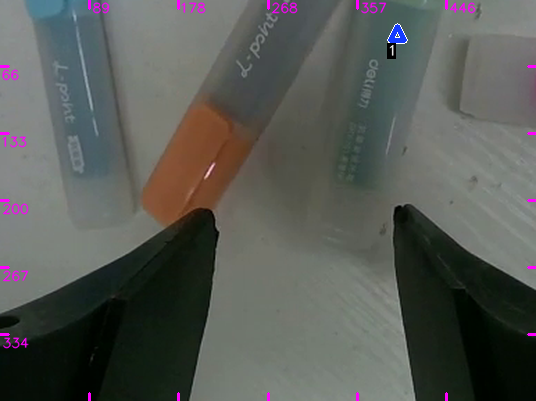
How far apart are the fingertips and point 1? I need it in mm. 57
